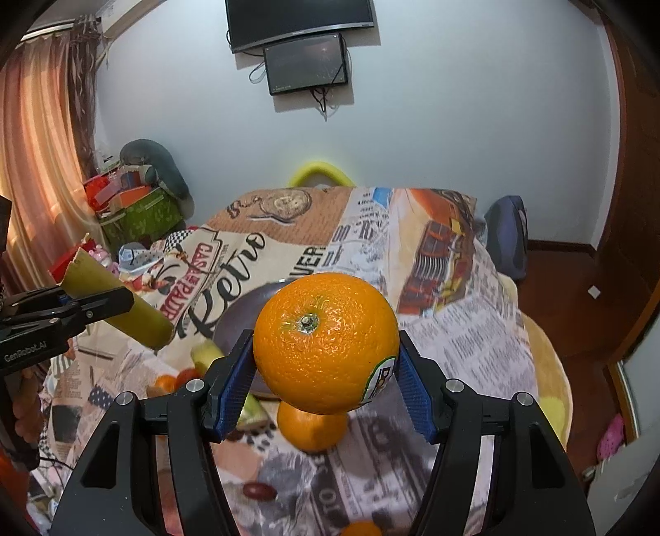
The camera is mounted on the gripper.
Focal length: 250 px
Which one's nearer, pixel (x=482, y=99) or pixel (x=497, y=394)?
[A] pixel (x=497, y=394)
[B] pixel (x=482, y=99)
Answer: [A] pixel (x=497, y=394)
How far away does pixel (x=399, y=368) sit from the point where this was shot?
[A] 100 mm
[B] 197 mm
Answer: [A] 100 mm
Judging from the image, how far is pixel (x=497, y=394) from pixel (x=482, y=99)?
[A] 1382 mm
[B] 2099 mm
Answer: [A] 1382 mm
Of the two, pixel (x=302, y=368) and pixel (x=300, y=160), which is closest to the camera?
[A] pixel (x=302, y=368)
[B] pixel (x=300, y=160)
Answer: [A] pixel (x=302, y=368)
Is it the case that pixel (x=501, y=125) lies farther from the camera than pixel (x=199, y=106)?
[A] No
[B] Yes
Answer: [A] No
